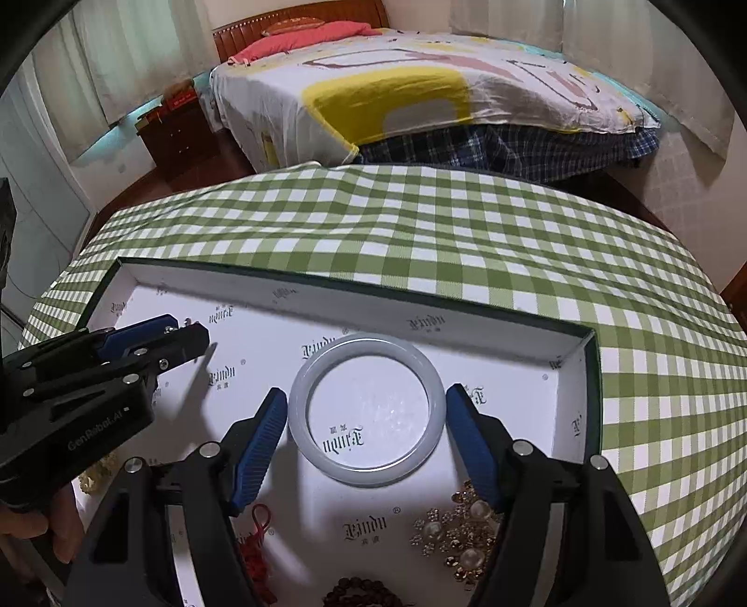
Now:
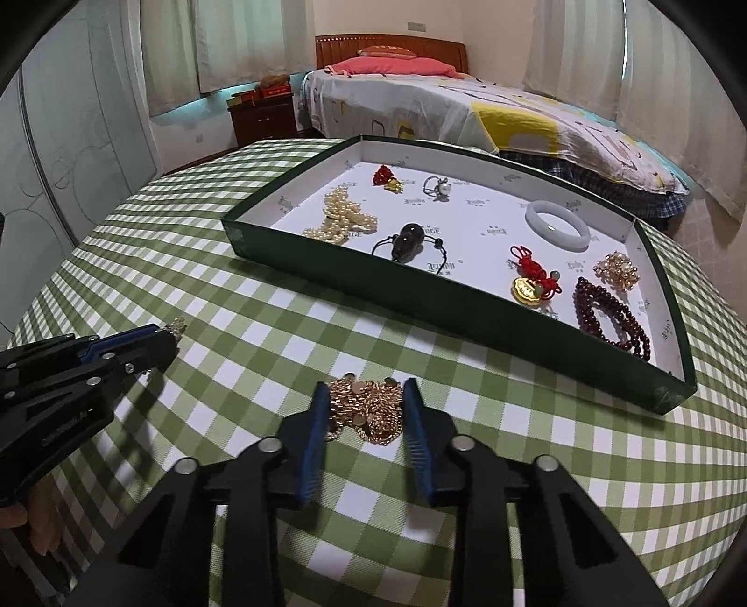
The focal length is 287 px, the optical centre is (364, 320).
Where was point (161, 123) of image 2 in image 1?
[81, 164]
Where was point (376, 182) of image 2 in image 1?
hidden
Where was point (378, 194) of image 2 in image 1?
hidden
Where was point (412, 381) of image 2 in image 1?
out of view
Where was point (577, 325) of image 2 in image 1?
out of view
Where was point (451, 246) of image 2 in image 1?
hidden
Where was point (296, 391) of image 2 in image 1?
out of view
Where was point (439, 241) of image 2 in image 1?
hidden
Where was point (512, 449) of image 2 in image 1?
out of view
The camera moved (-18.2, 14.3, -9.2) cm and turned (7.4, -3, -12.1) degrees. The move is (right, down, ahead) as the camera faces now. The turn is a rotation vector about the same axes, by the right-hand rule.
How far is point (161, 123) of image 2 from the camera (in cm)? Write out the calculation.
Match in image 1: (81, 164)
Lens distortion: too large to triangulate
Depth by eye ~ 144.8 cm
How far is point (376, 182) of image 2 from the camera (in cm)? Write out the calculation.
Match in image 1: hidden, so can't triangulate
Depth by eye ~ 25.7 cm
